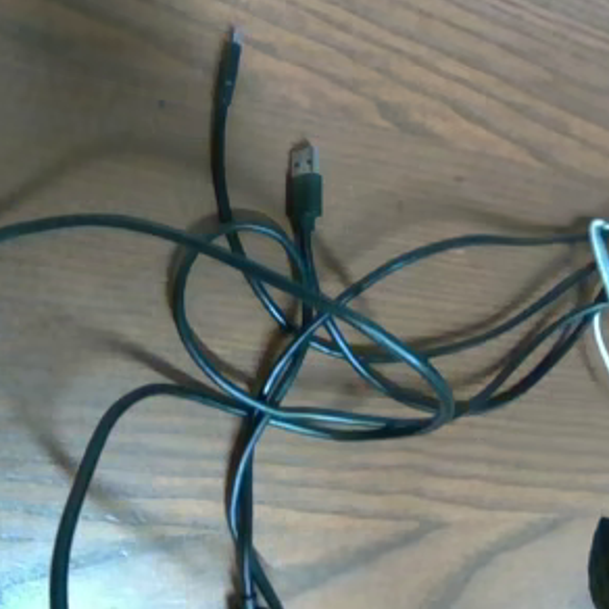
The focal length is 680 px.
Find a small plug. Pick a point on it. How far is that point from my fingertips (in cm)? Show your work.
Where the fingertips would meet: pixel (284, 550), depth ≈ 9.5 cm
Small plug: pixel (307, 174), depth ≈ 29.0 cm
Ahead = object depth - fingertip depth = 29.0 - 9.5 = 19.5 cm
Right of the fingertips ≈ 0.8 cm
Down from the fingertips ≈ -9.2 cm
Total distance = √(ahead² + right² + down²) = √(19.5² + 0.8² + (-9.2)²) = 21.6 cm
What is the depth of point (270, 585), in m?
0.27
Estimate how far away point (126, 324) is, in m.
0.26
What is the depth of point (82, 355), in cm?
24.9
